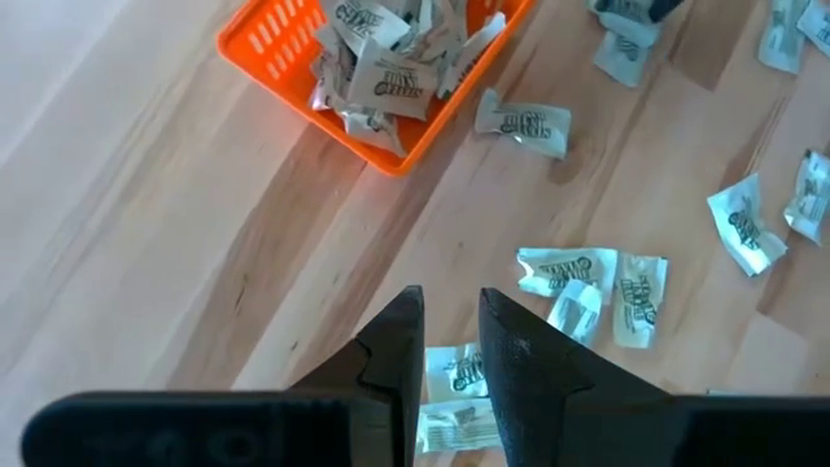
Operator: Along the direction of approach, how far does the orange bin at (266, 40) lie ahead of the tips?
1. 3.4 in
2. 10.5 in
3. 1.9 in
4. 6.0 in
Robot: 4
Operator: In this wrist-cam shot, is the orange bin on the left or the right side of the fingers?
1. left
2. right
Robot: 1
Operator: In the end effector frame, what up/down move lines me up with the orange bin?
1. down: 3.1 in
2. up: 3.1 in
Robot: 2
